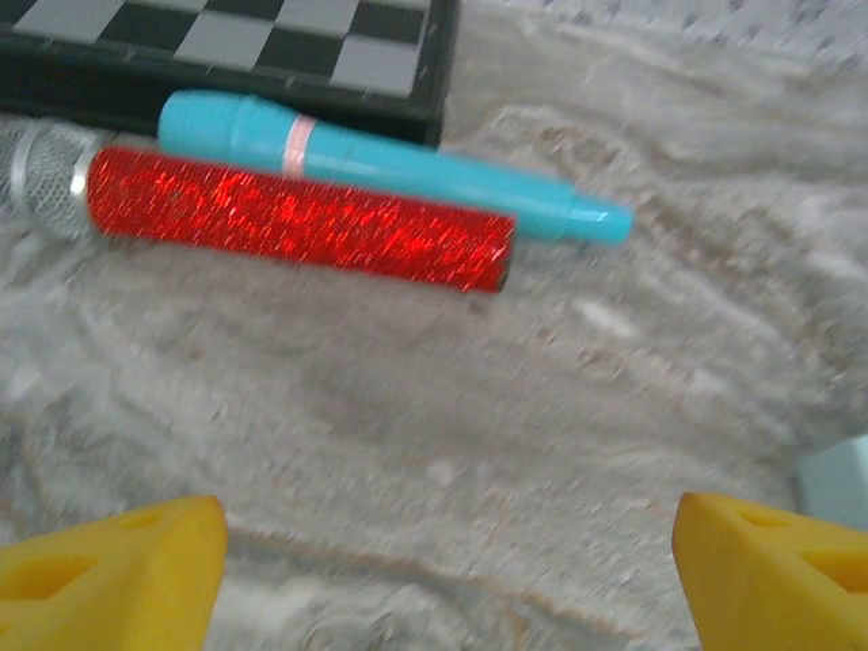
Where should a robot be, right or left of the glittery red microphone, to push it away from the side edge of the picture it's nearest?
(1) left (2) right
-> (1) left
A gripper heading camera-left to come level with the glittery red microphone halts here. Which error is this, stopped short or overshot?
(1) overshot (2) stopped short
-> (2) stopped short
